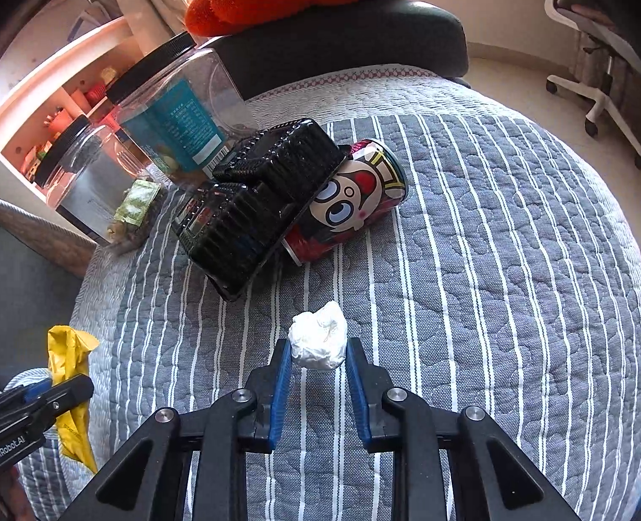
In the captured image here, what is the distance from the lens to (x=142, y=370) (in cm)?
17.3

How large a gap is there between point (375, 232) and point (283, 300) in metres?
0.08

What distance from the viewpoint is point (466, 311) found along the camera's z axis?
13.4cm

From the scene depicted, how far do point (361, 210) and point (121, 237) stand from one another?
10.48 inches

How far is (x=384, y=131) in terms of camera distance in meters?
0.21

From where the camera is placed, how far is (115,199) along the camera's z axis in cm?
23.3

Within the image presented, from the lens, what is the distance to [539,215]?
0.14 metres

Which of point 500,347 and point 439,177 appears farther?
point 439,177

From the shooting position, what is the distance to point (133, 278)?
0.23 meters

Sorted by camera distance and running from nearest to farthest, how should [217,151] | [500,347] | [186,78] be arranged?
[500,347] < [186,78] < [217,151]

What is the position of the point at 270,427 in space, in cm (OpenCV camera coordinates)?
(-1.4, 4.8, 6.3)

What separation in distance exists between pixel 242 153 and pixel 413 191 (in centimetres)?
12.8

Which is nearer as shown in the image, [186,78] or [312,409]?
[312,409]

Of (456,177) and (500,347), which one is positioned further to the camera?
(456,177)

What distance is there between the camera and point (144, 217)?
0.805 ft

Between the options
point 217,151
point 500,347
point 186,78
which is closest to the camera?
point 500,347

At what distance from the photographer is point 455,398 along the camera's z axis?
11.3cm

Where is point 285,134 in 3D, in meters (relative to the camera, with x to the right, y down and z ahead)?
(-0.019, -0.069, 0.131)

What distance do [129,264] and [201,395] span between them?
19.1 centimetres

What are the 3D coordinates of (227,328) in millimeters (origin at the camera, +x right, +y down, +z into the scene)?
(-66, 47, 172)

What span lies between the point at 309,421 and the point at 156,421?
9.8 cm

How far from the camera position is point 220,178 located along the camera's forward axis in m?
0.18

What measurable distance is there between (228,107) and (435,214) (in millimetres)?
205
